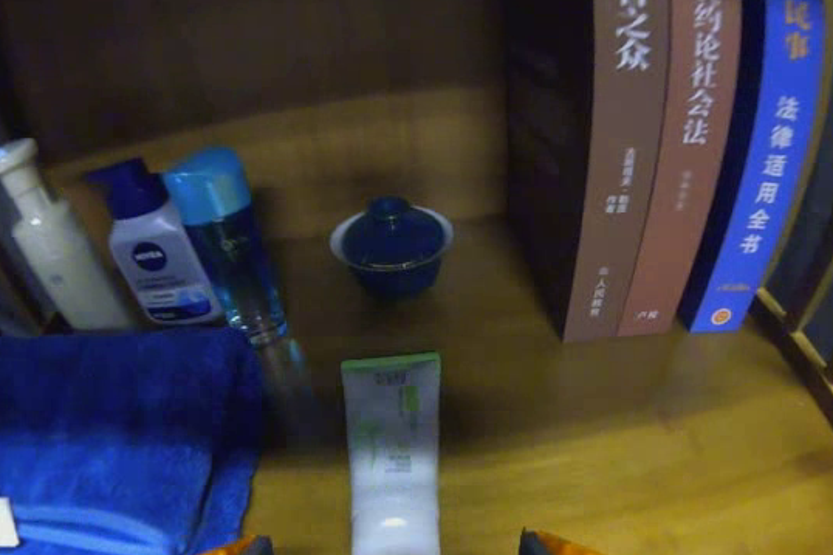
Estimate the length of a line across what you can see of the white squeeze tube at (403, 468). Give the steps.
Physical size ≈ 3.8 cm
Edges: (350, 468), (438, 468)
Size in the image = 438 − 350 = 88 px
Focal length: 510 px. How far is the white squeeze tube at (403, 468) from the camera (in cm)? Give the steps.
Depth = focal length × physical size / size in the image = 510 × 3.8 / 88 = 22.0 cm
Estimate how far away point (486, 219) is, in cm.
39.6
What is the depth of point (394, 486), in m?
0.20
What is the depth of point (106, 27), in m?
0.24
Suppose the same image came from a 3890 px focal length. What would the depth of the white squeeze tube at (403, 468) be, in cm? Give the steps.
Depth = focal length × physical size / size in the image = 3890 × 3.8 / 88 = 168.0 cm
